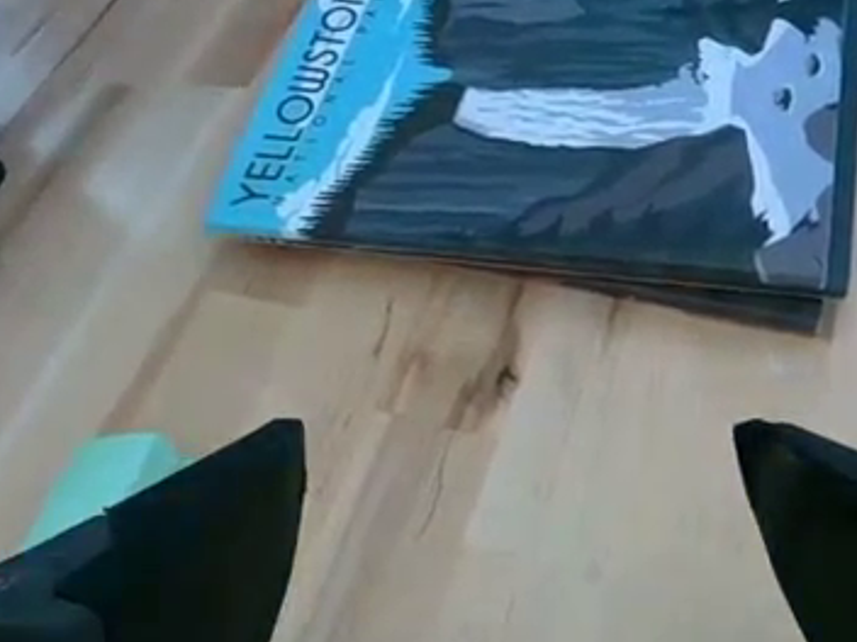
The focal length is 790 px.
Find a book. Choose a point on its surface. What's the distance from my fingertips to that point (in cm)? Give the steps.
Where the fingertips would meet: pixel (513, 465), depth ≈ 11.0 cm
Book: pixel (575, 122), depth ≈ 29.1 cm
Forward = object depth − fingertip depth = 29.1 − 11.0 = 18.1 cm
Right of the fingertips ≈ 4.0 cm
Down from the fingertips ≈ -9.5 cm
Distance = √(forward² + right² + down²) = √(18.1² + 4.0² + (-9.5)²) = 20.8 cm
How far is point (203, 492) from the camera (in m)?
0.082
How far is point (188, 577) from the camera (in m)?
0.074
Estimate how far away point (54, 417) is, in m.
0.291
